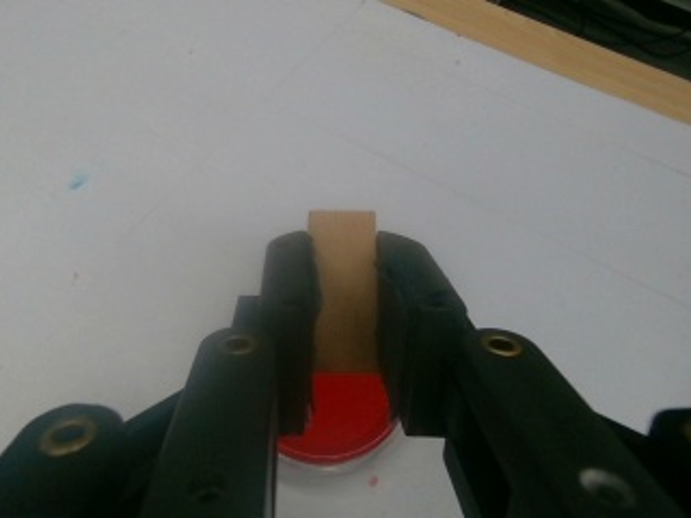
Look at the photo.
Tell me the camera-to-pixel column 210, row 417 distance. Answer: Depth: 5.9 centimeters.
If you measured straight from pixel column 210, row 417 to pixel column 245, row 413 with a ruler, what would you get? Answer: About 0.4 centimeters, straight-line.
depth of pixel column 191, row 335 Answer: Its depth is about 21.1 centimeters.
